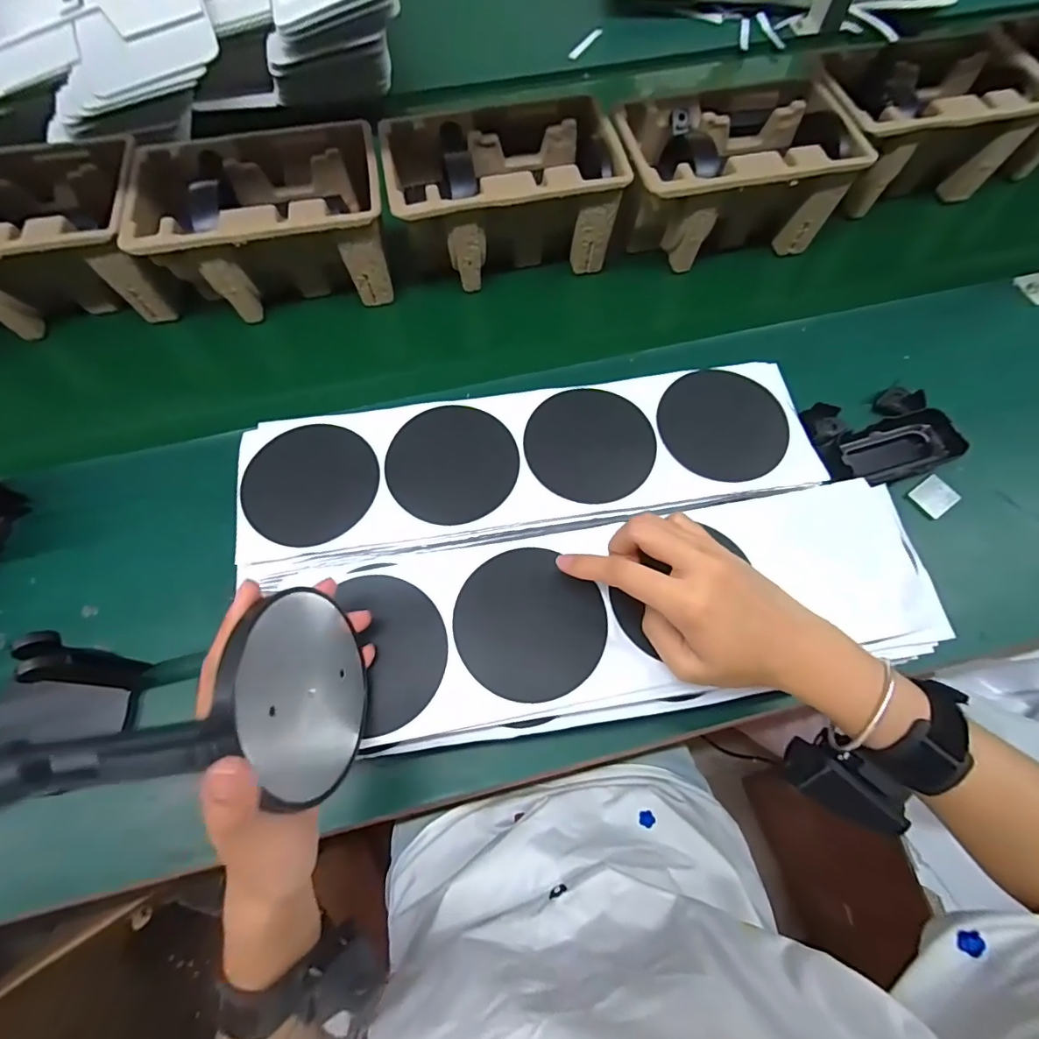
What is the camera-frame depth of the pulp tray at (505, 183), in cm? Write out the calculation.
Edges: (384, 179), (633, 179)
True size across the line of sight ≈ 26.2 cm
Apparent size = 633 − 384 = 249 px
Focal length ≈ 500 px
Distance = focal length × true size ÷ apparent size = 500 × 26.2 ÷ 249 = 52.6 cm
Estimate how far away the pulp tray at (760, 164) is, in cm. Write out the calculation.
Edges: (629, 192), (876, 155)
True size across the line of sight ≈ 26.7 cm
Apparent size = √((876 − 629)² + (192 − 155)²) = 250 px
Distance = focal length × true size ÷ apparent size = 500 × 26.7 ÷ 250 = 53.4 cm
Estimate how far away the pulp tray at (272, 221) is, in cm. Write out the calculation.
Edges: (117, 236), (382, 235)
True size across the line of sight ≈ 26.9 cm
Apparent size = √((382 − 117)² + (236 − 235)²) = 265 px
Distance = focal length × true size ÷ apparent size = 500 × 26.9 ÷ 265 = 50.8 cm
